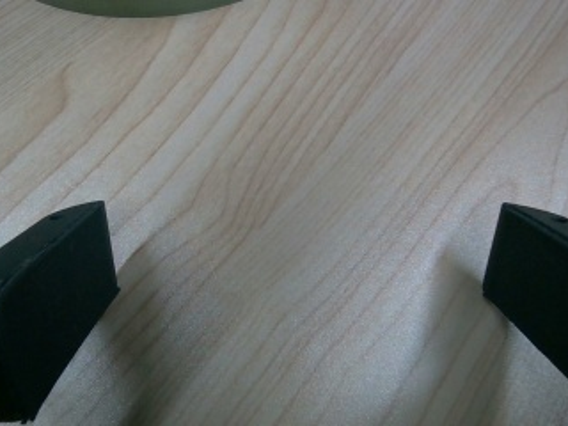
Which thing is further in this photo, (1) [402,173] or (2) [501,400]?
(1) [402,173]

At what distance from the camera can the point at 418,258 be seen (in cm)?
10.0

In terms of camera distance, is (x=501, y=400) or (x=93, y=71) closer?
(x=501, y=400)

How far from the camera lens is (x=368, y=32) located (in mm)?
133

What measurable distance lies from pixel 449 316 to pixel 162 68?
0.366 ft

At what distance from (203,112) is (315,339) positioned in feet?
0.240

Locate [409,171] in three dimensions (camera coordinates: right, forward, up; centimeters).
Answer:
(3.5, 11.1, 1.2)

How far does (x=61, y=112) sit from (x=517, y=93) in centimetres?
14.3

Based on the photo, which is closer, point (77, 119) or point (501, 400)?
point (501, 400)

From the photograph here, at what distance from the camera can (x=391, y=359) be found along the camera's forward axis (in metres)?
0.090

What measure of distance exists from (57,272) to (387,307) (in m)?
0.072

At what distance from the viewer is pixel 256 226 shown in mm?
102

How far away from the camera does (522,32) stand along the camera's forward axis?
0.136 m

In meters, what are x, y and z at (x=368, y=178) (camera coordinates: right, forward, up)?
(0.024, 0.109, 0.010)

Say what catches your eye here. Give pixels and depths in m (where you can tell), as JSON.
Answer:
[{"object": "table", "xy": [265, 141], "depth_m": 0.113}, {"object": "pot", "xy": [132, 6]}]

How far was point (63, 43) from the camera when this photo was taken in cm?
12.6

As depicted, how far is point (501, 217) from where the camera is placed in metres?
0.082

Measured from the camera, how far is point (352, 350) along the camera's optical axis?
9.0cm
